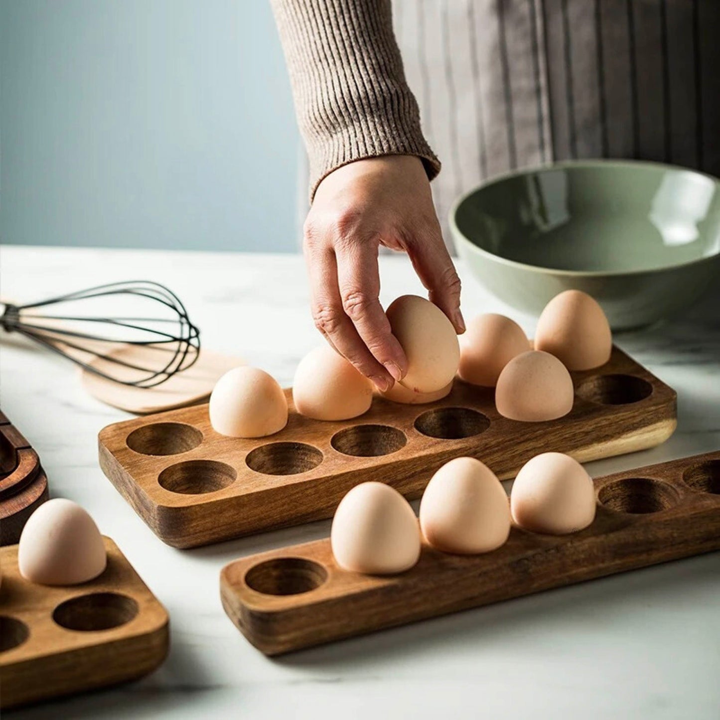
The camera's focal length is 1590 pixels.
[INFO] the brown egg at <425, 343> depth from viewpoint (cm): 83.8
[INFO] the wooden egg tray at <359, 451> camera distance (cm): 84.9
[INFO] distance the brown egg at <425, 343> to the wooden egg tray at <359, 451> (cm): 6.8
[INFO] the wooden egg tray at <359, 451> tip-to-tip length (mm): 294
